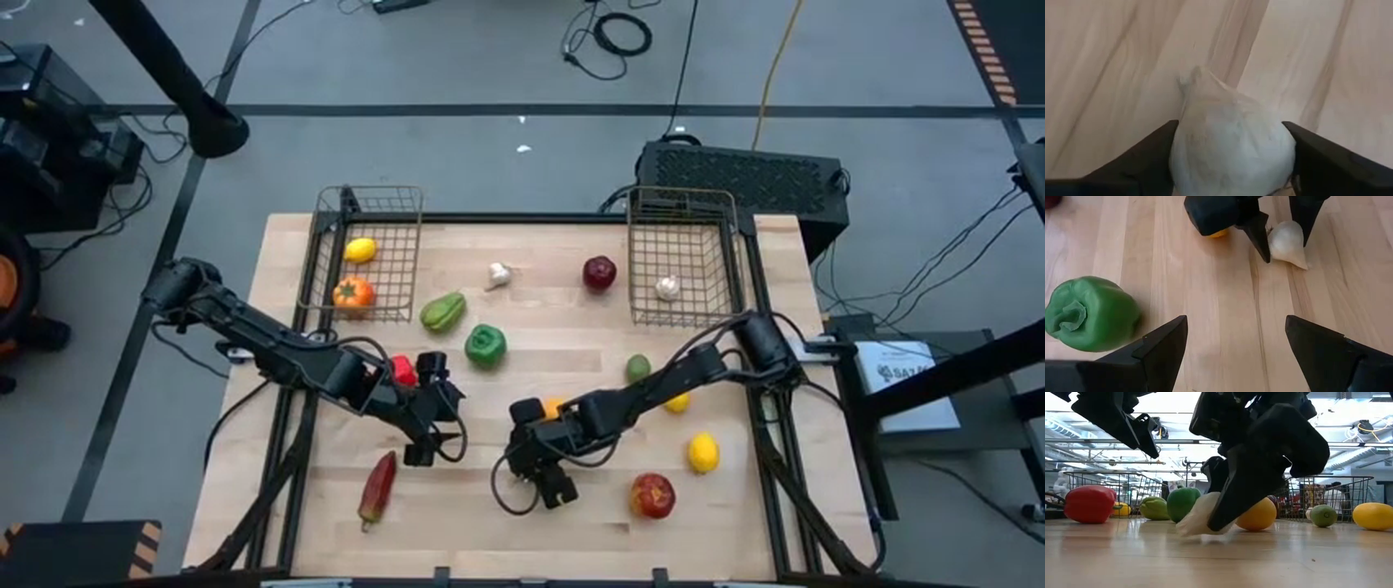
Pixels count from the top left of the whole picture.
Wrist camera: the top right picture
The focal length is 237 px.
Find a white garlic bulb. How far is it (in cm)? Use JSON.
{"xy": [1229, 149], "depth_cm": 7.9}
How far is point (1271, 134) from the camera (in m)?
0.084
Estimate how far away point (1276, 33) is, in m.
0.135
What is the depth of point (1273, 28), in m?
0.135
